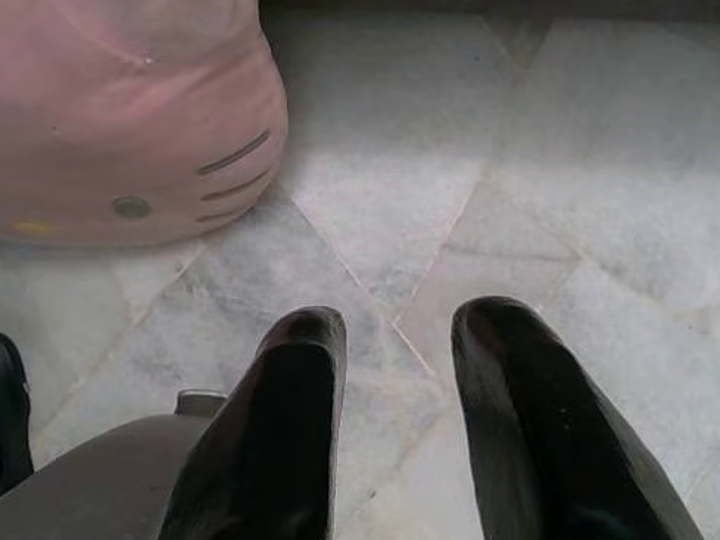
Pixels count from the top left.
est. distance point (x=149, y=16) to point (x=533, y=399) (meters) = 0.38
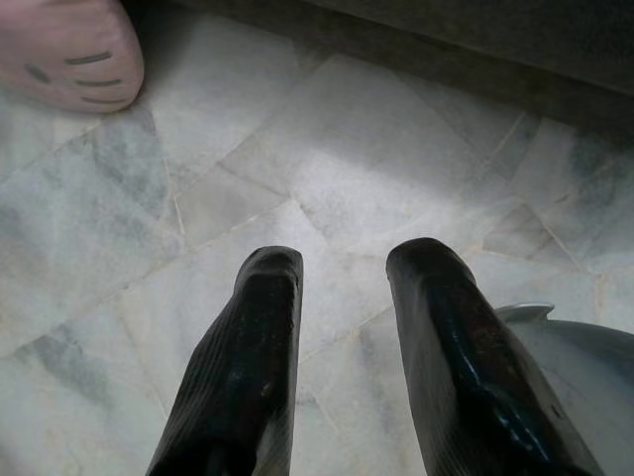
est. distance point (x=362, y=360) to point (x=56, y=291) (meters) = 0.58
